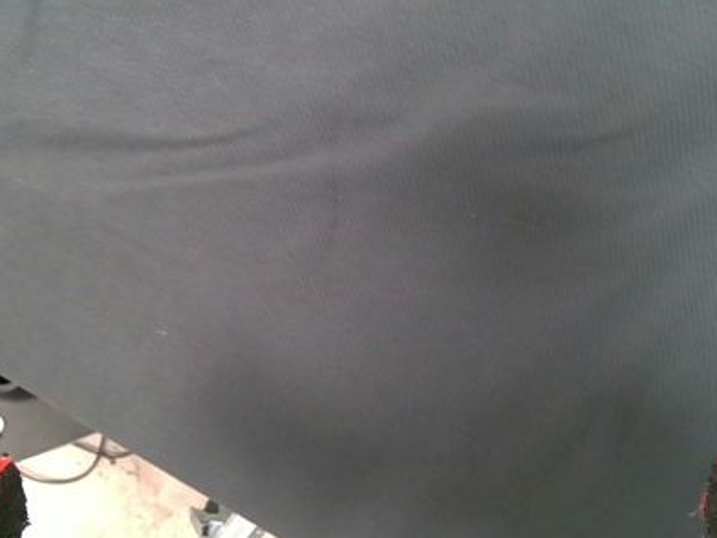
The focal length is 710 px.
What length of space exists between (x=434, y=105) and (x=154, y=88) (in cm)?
5.9

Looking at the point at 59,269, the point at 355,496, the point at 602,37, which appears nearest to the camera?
the point at 602,37

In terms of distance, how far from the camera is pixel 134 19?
14.6 cm

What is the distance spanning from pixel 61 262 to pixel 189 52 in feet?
0.196

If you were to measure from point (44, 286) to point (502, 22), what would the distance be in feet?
0.394

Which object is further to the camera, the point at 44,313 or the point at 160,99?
the point at 44,313

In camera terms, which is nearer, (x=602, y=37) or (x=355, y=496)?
(x=602, y=37)

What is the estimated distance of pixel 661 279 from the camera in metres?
0.161

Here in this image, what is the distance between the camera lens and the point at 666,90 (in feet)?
0.482

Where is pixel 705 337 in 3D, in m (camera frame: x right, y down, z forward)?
(0.079, 0.016, 0.166)

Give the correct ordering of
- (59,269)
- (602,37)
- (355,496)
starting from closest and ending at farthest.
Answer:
(602,37) < (59,269) < (355,496)

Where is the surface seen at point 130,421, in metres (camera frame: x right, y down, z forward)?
(-0.061, 0.041, 0.183)

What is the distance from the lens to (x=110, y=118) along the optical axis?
0.153 metres

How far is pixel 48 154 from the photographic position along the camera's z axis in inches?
6.17

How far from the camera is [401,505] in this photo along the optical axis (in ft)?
0.619

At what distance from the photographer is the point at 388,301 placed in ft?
0.547

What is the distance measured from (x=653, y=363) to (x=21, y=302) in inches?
6.08

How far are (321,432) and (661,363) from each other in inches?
3.31

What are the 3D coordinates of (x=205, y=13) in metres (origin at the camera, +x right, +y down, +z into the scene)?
(-0.031, -0.052, 0.145)

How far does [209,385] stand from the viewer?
0.178 metres

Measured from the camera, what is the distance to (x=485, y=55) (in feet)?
0.478

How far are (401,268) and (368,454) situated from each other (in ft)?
0.174

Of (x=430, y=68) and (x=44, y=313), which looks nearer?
(x=430, y=68)
